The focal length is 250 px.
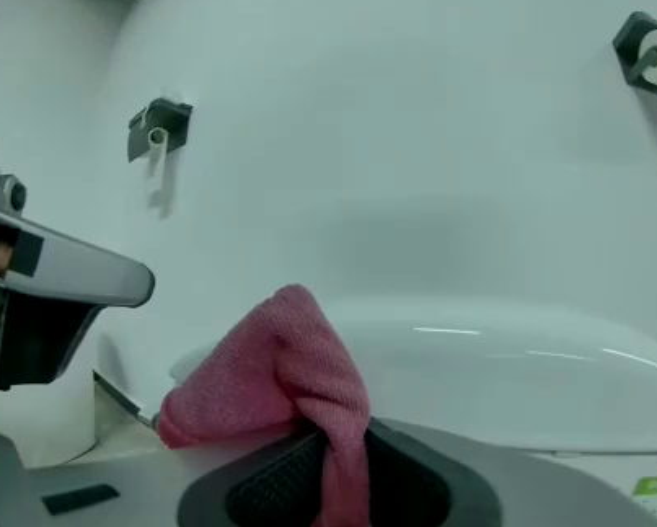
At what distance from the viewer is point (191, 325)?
0.60 meters

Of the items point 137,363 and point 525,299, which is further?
point 137,363

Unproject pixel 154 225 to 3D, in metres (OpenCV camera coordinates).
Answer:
(-0.520, -0.123, 0.665)

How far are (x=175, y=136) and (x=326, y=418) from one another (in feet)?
2.55

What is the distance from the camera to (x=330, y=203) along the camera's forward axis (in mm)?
424

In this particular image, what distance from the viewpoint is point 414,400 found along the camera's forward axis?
0.35 meters

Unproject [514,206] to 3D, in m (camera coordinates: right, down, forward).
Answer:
(0.265, -0.090, 0.302)

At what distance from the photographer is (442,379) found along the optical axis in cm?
33.9

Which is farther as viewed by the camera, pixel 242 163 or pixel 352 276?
pixel 242 163

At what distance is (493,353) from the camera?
31.0cm

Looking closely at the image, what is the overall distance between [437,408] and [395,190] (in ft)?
1.19

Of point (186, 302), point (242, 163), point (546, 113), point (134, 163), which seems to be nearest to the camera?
point (546, 113)

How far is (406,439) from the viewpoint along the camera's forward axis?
7.2 centimetres

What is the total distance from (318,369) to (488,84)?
0.47 metres

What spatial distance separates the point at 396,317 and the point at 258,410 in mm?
314

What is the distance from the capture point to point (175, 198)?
2.023ft

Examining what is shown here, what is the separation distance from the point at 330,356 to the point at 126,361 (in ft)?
3.83

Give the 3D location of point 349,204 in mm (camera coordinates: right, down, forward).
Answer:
(35, -98, 409)

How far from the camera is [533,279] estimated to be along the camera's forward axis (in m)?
0.29

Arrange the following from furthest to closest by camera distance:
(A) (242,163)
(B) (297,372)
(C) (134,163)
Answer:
1. (C) (134,163)
2. (A) (242,163)
3. (B) (297,372)

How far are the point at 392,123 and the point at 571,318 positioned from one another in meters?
0.41

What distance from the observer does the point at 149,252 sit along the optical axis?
68.0 centimetres

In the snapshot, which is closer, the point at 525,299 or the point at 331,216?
the point at 525,299
